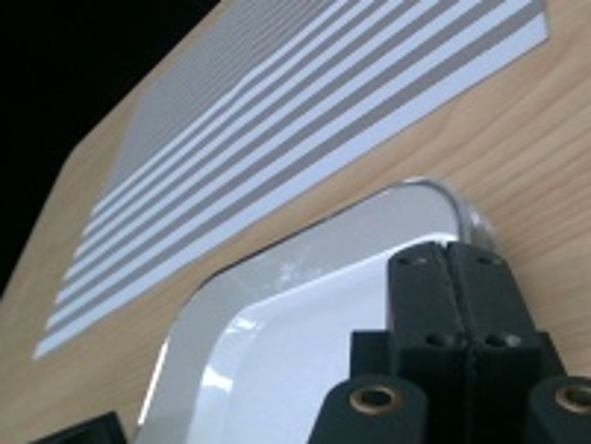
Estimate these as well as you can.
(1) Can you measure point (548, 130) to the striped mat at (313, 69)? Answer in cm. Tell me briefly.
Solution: The distance is about 19.6 centimeters.
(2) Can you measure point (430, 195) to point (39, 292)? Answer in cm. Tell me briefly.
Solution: Approximately 50.3 centimeters.
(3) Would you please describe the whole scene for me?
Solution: A dark gripper is held over a pale container with rounded corners and a shiny rim. Beyond the container, a flat sheet with grey and white stripes lies on a light wood-grain surface. The background at the upper left is black.
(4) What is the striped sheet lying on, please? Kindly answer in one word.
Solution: Table
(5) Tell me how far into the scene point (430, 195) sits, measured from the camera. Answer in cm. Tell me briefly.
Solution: 18.5 centimeters.
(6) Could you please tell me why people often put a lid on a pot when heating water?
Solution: A lid keeps heat in, so the water boils sooner and less energy is used.
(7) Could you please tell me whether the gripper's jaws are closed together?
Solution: Yes, they are closed.
